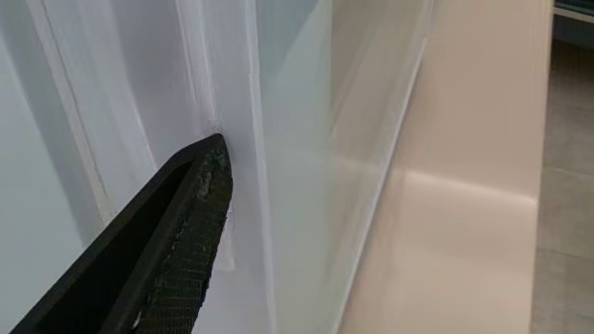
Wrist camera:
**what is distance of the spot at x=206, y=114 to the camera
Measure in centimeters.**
Roughly 12.3cm

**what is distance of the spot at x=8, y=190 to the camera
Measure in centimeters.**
Roughly 15.3cm

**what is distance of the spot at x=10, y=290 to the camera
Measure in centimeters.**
Roughly 19.0cm

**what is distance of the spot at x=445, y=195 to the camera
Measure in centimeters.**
Roughly 42.7cm

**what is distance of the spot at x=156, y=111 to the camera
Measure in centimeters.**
Roughly 12.5cm

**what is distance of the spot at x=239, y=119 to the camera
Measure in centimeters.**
Roughly 12.2cm

